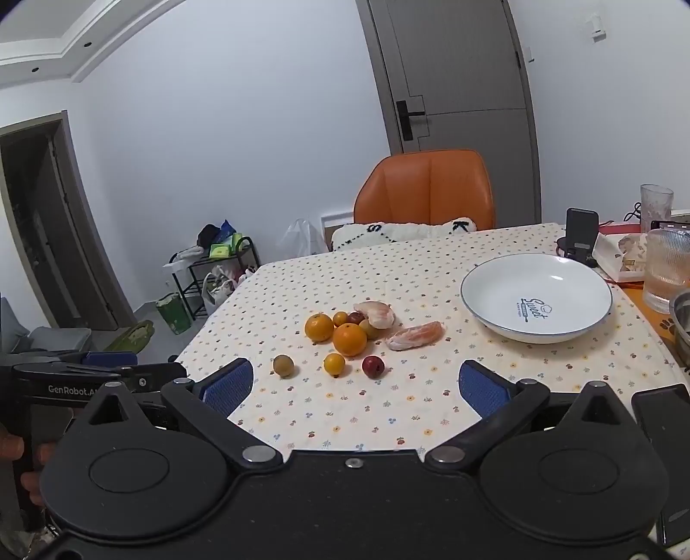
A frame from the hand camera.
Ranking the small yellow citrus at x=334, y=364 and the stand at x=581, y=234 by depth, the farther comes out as the stand.
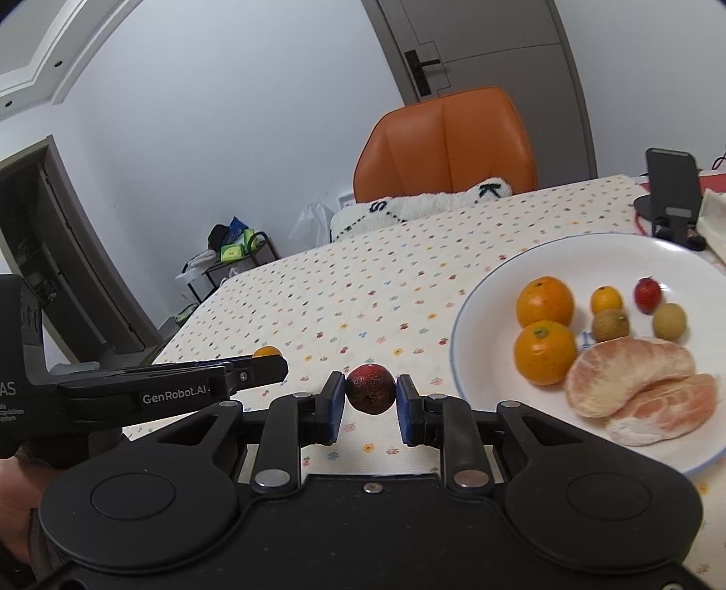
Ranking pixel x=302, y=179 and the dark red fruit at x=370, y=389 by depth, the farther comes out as pixel x=302, y=179.
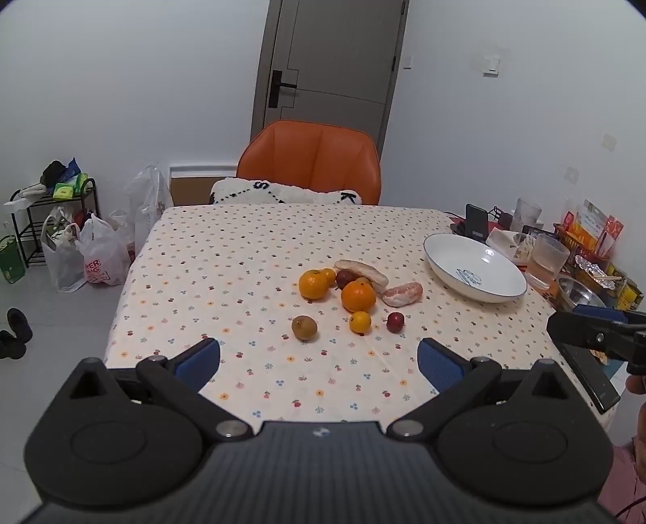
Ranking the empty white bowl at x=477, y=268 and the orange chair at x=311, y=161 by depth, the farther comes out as the orange chair.
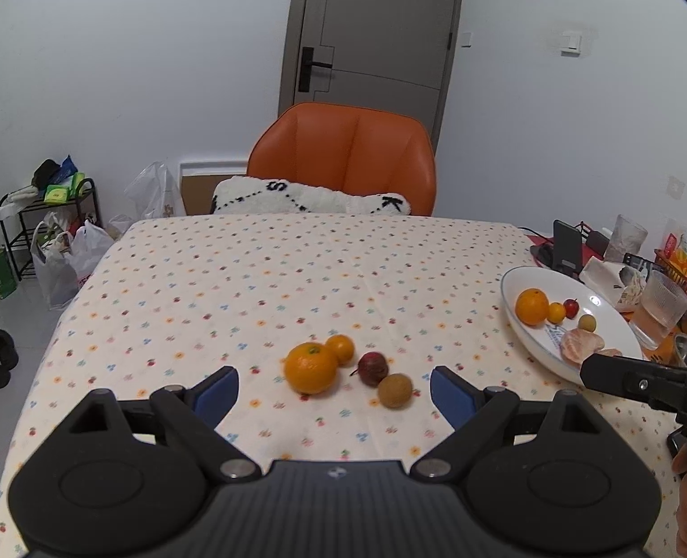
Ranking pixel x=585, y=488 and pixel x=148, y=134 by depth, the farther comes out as pixel x=148, y=134.
